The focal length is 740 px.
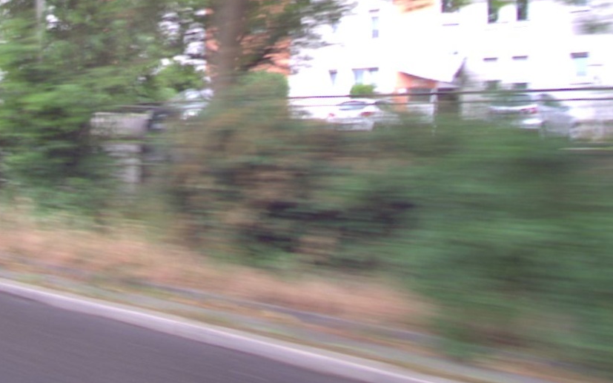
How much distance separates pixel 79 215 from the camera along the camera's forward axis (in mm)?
7761

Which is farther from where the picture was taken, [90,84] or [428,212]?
[90,84]

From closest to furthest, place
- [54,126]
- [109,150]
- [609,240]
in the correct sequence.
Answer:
[609,240] < [54,126] < [109,150]

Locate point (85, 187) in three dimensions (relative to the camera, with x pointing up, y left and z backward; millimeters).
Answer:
(33, 2473, -8066)

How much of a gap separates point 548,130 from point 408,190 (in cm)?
104

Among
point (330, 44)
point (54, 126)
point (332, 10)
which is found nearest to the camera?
point (54, 126)

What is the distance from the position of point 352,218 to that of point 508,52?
26790 millimetres

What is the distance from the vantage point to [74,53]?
308 inches

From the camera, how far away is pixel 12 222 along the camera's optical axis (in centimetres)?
858

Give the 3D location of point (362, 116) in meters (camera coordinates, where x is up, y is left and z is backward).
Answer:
(0.59, -0.43, -6.11)

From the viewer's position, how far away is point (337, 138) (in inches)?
242

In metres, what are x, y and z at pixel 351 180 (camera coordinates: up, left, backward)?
(0.09, -0.35, -6.16)

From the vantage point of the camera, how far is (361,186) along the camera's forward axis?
5.86 m

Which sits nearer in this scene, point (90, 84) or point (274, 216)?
point (274, 216)

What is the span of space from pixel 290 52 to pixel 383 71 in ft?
70.0

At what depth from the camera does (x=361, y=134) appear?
6112mm

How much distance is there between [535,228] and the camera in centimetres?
483

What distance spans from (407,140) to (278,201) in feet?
3.58

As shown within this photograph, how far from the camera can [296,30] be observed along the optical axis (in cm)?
1350

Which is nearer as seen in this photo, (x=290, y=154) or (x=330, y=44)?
(x=290, y=154)

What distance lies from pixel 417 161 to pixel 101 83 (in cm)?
416

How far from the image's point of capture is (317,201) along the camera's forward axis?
19.6 ft

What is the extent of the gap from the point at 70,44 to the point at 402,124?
3.53 metres
